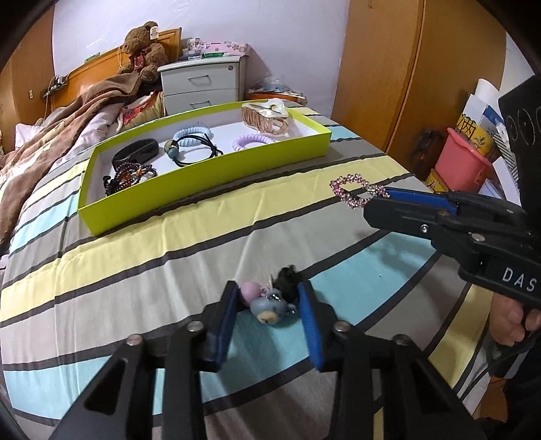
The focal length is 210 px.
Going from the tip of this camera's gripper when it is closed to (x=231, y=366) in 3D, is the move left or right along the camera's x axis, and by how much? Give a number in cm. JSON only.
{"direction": "left", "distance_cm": 2.0}

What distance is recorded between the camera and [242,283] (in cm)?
13.2

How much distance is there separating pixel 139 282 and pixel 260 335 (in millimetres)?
91

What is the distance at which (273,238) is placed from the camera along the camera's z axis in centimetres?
15.6

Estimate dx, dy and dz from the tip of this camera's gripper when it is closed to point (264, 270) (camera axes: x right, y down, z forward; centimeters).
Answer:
(-0.2, -0.9, 0.8)

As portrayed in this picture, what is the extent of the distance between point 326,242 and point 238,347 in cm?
10.0

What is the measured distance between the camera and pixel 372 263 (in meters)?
0.147

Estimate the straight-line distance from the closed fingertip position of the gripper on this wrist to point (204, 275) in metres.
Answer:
0.043

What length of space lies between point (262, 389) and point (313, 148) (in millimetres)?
231

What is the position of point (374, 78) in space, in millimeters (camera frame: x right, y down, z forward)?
(462, -670, 623)

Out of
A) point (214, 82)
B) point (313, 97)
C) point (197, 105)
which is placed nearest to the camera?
point (214, 82)

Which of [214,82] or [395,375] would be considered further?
[214,82]

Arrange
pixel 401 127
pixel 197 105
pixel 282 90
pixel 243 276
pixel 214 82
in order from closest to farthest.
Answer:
pixel 243 276 < pixel 401 127 < pixel 214 82 < pixel 197 105 < pixel 282 90

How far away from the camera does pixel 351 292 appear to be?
5.16 inches

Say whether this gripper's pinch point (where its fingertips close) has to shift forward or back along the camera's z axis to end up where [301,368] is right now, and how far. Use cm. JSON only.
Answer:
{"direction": "back", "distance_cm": 3.1}

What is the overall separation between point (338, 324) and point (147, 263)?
0.433ft

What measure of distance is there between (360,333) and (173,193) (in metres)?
0.170

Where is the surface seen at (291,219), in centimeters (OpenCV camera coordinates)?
(2.0, -1.1, 17.0)

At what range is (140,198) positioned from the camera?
14.9 cm

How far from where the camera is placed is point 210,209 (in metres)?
0.172

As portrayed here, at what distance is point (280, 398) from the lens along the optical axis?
8.7 centimetres

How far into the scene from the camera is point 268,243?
15.3 centimetres

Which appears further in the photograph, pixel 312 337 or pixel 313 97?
pixel 313 97

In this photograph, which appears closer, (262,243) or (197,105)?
(262,243)

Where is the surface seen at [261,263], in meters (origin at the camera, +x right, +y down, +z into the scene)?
(-0.004, 0.021, 0.142)

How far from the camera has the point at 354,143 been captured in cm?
27.7

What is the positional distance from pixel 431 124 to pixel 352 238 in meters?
0.809
